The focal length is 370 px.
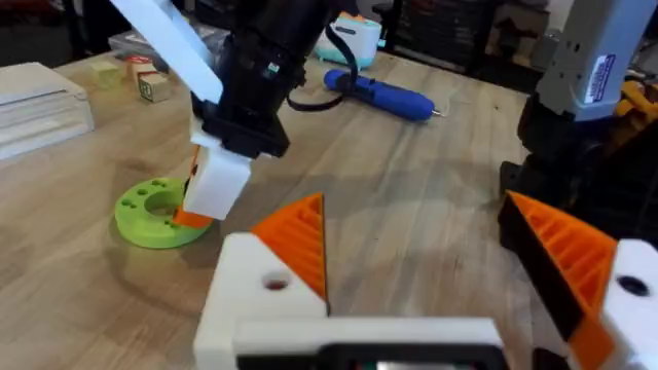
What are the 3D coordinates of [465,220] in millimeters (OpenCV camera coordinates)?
(169, 39, 456)

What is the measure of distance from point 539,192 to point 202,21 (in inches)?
29.53

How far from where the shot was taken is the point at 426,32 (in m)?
1.738

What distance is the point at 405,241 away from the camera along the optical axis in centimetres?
40.8

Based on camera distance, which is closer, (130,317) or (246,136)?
(246,136)

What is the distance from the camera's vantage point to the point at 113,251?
33.4 centimetres

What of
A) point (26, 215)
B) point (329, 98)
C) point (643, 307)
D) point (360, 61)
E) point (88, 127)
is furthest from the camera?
point (360, 61)

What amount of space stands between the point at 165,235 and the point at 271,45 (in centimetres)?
19.3

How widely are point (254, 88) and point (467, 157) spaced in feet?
1.358

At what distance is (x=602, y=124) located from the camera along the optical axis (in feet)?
1.268

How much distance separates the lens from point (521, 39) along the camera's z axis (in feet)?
5.462

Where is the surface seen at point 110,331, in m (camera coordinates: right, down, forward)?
(-0.160, 0.106, 0.278)

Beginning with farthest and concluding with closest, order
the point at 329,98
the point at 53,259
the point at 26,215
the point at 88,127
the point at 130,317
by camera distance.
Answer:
the point at 329,98 → the point at 88,127 → the point at 26,215 → the point at 53,259 → the point at 130,317

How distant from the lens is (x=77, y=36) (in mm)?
2354

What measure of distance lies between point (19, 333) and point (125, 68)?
1.592ft

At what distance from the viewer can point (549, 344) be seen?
1.092ft

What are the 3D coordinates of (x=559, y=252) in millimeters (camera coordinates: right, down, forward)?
(82, 22, 131)

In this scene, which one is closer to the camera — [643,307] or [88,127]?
[643,307]

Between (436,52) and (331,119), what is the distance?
1.348 meters

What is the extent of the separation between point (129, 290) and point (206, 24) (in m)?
0.690

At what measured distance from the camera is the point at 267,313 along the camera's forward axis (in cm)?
10.1

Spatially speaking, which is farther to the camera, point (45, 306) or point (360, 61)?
point (360, 61)

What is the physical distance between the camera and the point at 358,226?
0.414 meters
